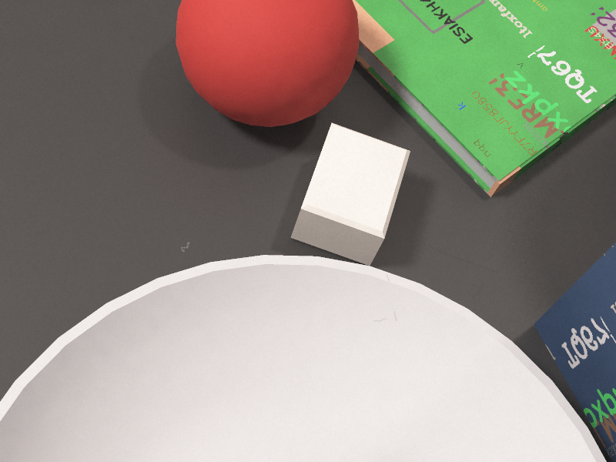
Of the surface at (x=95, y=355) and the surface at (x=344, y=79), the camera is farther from the surface at (x=344, y=79).
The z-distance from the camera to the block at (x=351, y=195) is 12.1 inches.
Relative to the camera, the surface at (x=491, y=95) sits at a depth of 13.9 inches.
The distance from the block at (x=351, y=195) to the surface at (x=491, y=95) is 3.2 inches.
